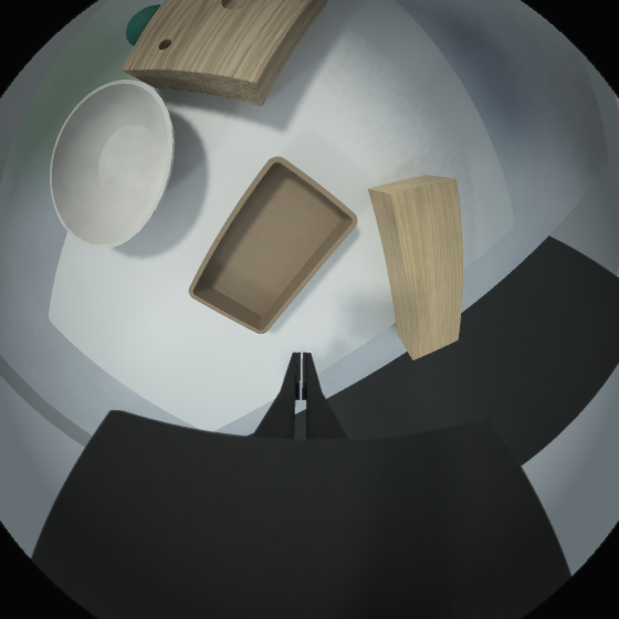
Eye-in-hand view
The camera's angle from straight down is 33°.
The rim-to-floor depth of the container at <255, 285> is 0.02 m.
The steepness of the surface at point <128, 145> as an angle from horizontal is 0°.
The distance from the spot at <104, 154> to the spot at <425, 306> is 0.29 m.
